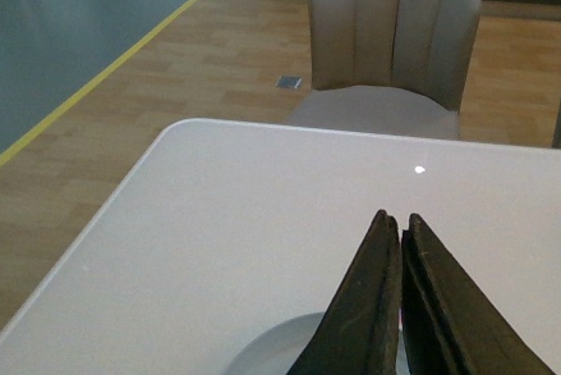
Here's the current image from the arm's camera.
<question>Figure out if the end effector must move up or down in its own image frame to point at the plate at column 254, row 373. Answer in a sentence.</question>
<answer>Go down to aim at the plate at column 254, row 373.</answer>
<question>left/right distance from the fingertips to the plate at column 254, row 373
Tell me briefly.</question>
<answer>Looks like 92 millimeters left.</answer>
<question>What is the forward (approach-axis) distance from the jaw tips to the plate at column 254, row 373? Tell me briefly.</question>
<answer>Looks like 191 millimeters.</answer>
